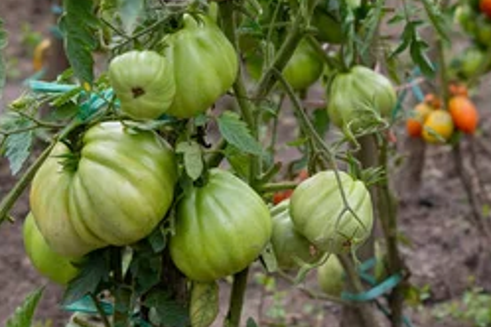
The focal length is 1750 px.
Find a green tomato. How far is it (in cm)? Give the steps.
Pixel: (103, 190)
Endpoints: (38, 227), (170, 148)
Apparent size = sqrt((170 - 38)^2 + (227 - 148)^2) = 154 px
True size ≈ 10.0 cm
Distance = focal length * true size / apparent size = 1750 * 10.0 / 154 = 113.6 cm
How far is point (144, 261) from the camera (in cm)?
119.6
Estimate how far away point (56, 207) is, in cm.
116.0
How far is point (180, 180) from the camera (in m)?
1.175
